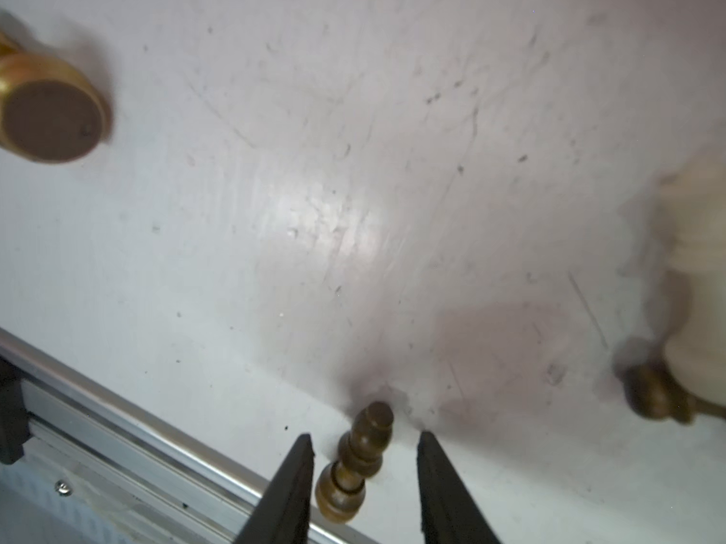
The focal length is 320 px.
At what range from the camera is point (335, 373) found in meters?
0.108

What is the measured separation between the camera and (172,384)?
134 millimetres

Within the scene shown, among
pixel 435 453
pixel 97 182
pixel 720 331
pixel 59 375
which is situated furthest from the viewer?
pixel 59 375

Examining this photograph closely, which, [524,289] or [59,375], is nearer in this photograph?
[524,289]

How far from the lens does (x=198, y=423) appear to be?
0.458 feet

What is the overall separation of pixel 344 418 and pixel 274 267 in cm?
5.6

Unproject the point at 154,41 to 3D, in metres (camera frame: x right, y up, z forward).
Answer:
(-0.053, 0.055, 0.081)

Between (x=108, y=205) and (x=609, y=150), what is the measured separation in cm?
14.0

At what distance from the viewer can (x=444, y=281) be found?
8.5cm

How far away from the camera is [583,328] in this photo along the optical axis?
0.080 meters

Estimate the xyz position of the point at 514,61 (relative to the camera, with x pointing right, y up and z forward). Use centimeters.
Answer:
(3.0, 3.9, 6.3)

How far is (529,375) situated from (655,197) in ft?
0.162

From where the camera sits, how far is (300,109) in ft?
0.256

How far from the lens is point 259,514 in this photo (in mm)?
66

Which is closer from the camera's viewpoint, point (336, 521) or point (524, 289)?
point (524, 289)

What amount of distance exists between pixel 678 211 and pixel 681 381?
0.033m

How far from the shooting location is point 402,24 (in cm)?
6.6

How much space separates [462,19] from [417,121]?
1.9cm

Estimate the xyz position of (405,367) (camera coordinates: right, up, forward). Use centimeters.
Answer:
(1.3, -2.7, 10.0)

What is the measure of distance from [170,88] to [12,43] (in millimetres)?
43

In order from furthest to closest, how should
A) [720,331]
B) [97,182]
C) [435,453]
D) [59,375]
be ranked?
[59,375]
[97,182]
[435,453]
[720,331]

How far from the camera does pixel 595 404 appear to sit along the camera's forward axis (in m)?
0.087

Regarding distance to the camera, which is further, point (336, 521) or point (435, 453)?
point (336, 521)
